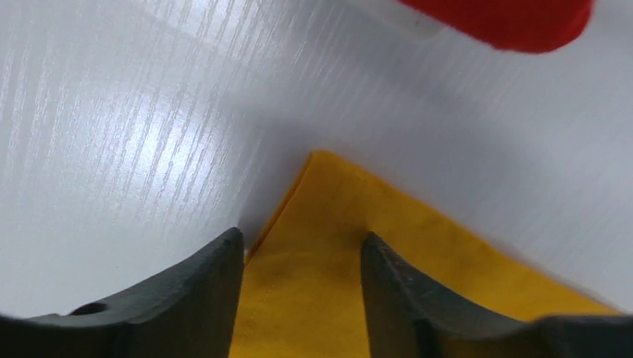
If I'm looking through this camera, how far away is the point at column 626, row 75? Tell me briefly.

The point at column 626, row 75 sits about 13.1 cm away.

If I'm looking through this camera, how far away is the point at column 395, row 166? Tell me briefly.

The point at column 395, row 166 sits about 14.2 cm away.

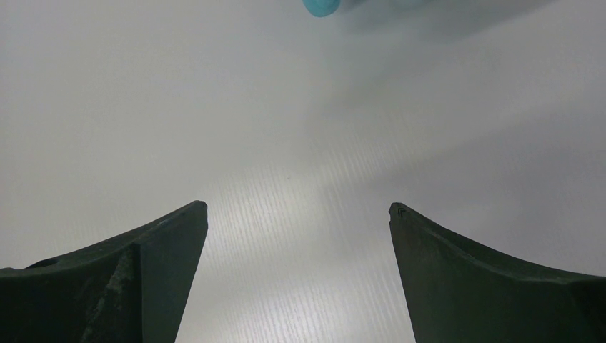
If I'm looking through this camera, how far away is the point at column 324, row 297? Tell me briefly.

The point at column 324, row 297 sits about 26.2 cm away.

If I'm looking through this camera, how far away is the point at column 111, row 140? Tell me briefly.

The point at column 111, row 140 sits about 31.6 cm away.

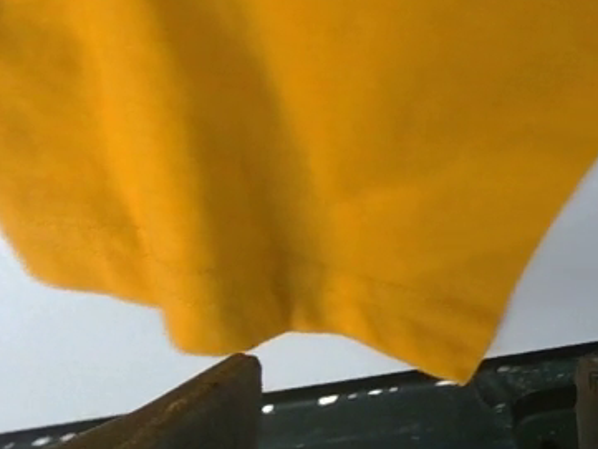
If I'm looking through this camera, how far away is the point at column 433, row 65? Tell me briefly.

The point at column 433, row 65 sits about 15.6 cm away.

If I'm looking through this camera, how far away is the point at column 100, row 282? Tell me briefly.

The point at column 100, row 282 sits about 19.7 cm away.

